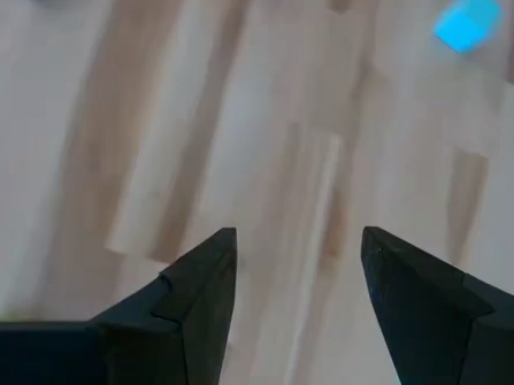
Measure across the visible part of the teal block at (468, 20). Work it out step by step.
True size ≈ 4.0 cm
Edges: (451, 3), (487, 39)
Size in the image = √((487 − 451)² + (39 − 3)²) = 51 px
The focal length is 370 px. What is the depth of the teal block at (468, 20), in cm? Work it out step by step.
Depth = focal length × true size / size in the image = 370 × 4.0 / 51 = 29.0 cm
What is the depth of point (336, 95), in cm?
27.4
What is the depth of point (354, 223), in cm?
26.6
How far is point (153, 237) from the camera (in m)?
0.232
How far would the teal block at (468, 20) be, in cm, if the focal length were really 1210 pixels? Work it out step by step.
Depth = focal length × true size / size in the image = 1210 × 4.0 / 51 = 94.9 cm
